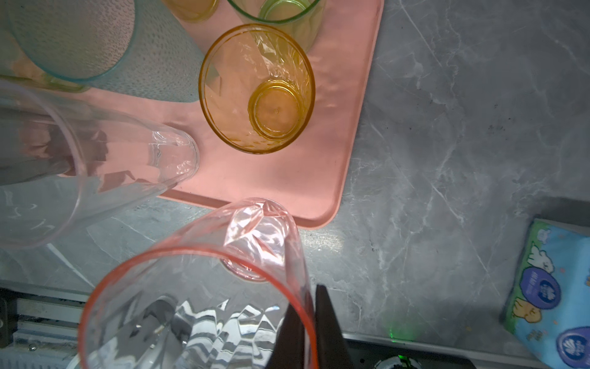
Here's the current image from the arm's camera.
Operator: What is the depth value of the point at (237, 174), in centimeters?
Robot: Approximately 24.7 cm.
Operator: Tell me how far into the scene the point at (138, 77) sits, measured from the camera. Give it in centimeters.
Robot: That's 14.1 cm.
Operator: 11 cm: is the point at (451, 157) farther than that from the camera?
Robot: Yes.
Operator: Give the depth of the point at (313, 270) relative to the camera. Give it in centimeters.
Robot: Its depth is about 26.4 cm.
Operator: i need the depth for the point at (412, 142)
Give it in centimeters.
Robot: I'd estimate 24.4 cm.
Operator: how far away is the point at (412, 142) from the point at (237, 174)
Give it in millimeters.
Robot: They're about 210 mm apart.
